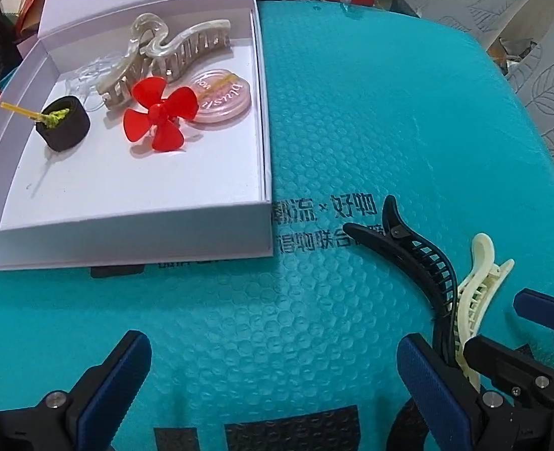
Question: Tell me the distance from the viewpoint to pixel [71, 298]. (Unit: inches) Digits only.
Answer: 6.1

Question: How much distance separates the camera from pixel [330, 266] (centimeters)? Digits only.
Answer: 17.2

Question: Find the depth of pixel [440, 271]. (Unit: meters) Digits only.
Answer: 0.153

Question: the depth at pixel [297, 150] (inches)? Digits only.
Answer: 8.0

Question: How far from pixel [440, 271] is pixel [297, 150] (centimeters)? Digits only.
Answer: 11.9

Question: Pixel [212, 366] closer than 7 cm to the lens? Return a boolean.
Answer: false

